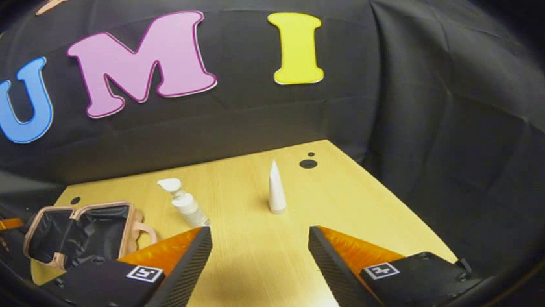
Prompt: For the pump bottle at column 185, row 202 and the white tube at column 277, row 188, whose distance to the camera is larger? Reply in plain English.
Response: In this photo, of the pump bottle at column 185, row 202 and the white tube at column 277, row 188, the more distant one is the white tube.

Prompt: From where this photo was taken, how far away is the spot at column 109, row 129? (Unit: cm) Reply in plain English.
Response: The spot at column 109, row 129 appears at a camera distance of 42.3 centimeters.

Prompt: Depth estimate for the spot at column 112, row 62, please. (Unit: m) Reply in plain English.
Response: Looking through the camera, the spot at column 112, row 62 is about 0.306 meters away.

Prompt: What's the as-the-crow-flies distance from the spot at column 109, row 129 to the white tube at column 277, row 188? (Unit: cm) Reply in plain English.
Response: Measured in 3D, the distance from the spot at column 109, row 129 to the white tube at column 277, row 188 is 51.9 centimeters.

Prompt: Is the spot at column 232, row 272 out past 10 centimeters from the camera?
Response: yes

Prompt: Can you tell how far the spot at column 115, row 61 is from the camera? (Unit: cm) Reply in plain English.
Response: The distance between the lens and the spot at column 115, row 61 is 31.0 centimeters.

